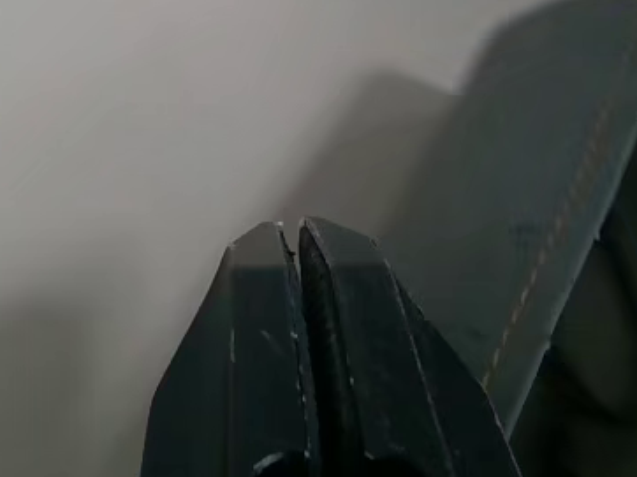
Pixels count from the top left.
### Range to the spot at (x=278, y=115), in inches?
around 6.2 in

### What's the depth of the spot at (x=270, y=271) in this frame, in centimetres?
around 7.7 cm

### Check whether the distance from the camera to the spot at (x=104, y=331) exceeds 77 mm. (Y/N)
Y

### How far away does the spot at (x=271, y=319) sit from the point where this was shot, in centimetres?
around 7.1 cm

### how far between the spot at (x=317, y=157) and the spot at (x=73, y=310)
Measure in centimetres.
around 6.3 cm

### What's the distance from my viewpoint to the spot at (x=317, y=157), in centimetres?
around 15.6 cm

